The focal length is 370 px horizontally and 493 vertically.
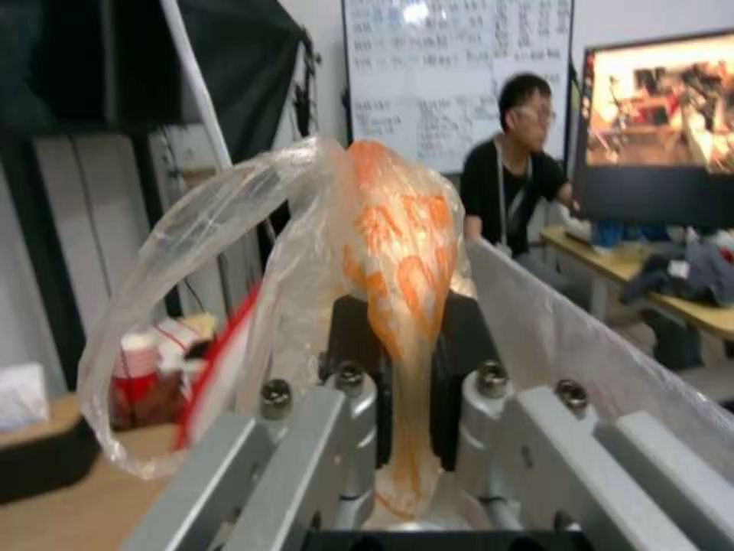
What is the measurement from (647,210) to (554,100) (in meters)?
1.797

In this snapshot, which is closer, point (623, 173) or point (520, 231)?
point (623, 173)

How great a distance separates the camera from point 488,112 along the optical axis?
2.421 metres

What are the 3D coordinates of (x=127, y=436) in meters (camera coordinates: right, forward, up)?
(-0.436, 0.673, -0.214)

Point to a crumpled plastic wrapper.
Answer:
(359, 252)

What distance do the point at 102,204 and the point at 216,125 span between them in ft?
1.153

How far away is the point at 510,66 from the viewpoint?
236.5 cm

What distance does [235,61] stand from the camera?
106.6 centimetres

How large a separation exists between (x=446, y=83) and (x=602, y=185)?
1.553 meters

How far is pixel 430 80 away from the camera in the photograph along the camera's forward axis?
7.576 ft

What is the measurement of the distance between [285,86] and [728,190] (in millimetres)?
1191

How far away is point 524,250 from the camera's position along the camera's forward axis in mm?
1837

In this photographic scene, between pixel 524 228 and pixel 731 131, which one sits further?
pixel 524 228

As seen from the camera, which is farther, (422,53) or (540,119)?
(422,53)

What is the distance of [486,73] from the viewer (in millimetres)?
2356

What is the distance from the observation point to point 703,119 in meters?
0.840

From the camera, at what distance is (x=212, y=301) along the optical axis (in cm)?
168.4

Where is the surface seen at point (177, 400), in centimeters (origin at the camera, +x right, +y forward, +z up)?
(-51.3, 100.1, -24.4)
